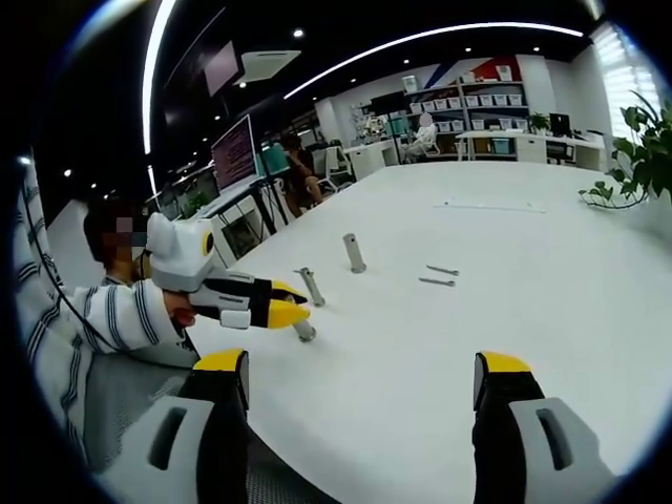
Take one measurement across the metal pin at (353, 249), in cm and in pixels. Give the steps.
Real size: about 6.8 cm
Edge pixels: (349, 233), (359, 272)
Size in the image = sqrt((359 - 349)^2 + (272 - 233)^2) = 40 px
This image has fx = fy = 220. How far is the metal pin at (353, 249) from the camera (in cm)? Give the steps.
Distance from the camera = focal length * real size / size in the image = 220 * 6.8 / 40 = 37.4 cm
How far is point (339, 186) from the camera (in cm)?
362.2
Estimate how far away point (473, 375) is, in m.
0.166
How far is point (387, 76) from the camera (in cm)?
422.9
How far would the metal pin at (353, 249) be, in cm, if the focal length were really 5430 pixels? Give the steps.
Distance from the camera = focal length * real size / size in the image = 5430 * 6.8 / 40 = 923.1 cm
